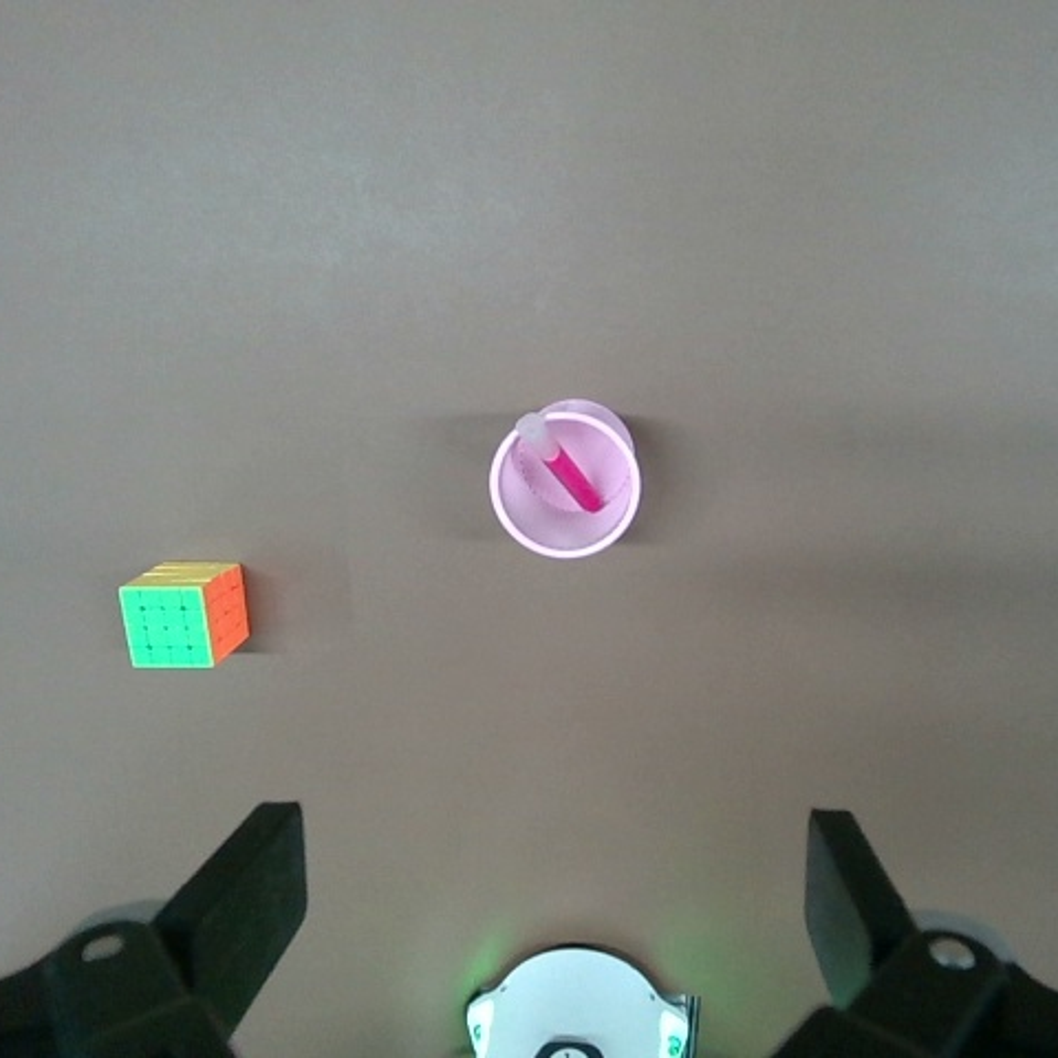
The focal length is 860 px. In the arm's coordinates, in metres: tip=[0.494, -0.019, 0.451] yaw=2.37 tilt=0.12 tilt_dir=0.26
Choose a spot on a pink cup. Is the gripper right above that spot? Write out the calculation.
Pink cup: pixel (538, 512)
Going straight down, the gripper lands at: (630, 525)
Error right in the image ≈ -0.065 m
Error up in the image ≈ -0.002 m
Image right, in the arm's axes = (cos(yaw), sin(yaw)) = (cos(2.37), sin(2.37)) = (-0.717, 0.697)
Image up, in the arm's axes = (-sin(yaw), cos(yaw)) = (-0.697, -0.717)
Move = error right × image right + error up × image up = -0.065 × (-0.717, 0.697) + (-0.002) × (-0.697, -0.717) = (0.048, -0.044) m
Goal = tip + move = (0.494, -0.019) + (0.048, -0.044) = (0.542, -0.063) m
Length of the move = √(0.048² + (-0.044)²) = 0.065 m
Lined up (within 0.02 m)? 0.065 ≥ 0.02, so no
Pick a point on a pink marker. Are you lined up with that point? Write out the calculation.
Pink marker: pixel (532, 428)
Going straight down, the gripper lands at: (630, 525)
Error right in the image ≈ -0.056 m
Error up in the image ≈ 0.060 m
Image right, in the arm's axes = (cos(yaw), sin(yaw)) = (cos(2.37), sin(2.37)) = (-0.717, 0.697)
Image up, in the arm's axes = (-sin(yaw), cos(yaw)) = (-0.697, -0.717)
Move = error right × image right + error up × image up = -0.056 × (-0.717, 0.697) + 0.060 × (-0.697, -0.717) = (-0.002, -0.082) m
Goal = tip + move = (0.494, -0.019) + (-0.002, -0.082) = (0.492, -0.101) m
Length of the move = √((-0.002)² + (-0.082)²) = 0.082 m
Lined up (within 0.02 m)? 0.082 ≥ 0.02, so no
